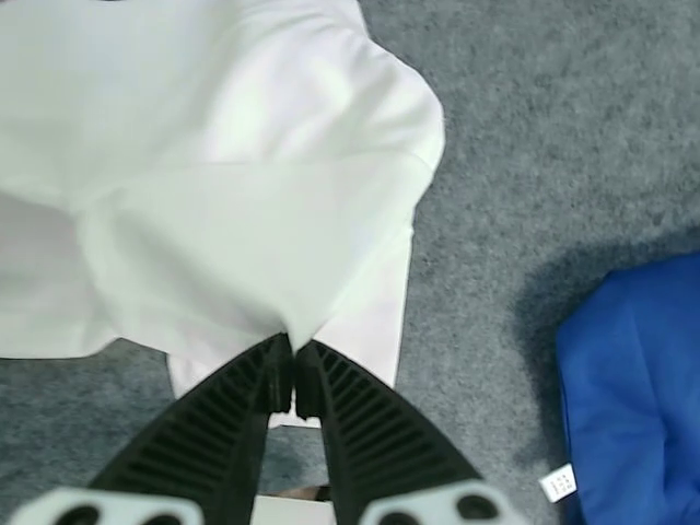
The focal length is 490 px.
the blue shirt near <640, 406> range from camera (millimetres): 233
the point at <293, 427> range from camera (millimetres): 255
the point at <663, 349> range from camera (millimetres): 226
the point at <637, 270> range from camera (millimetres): 236
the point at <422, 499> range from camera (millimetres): 77
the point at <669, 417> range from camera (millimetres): 235
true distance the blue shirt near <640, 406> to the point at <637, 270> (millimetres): 64
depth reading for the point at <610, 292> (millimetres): 229
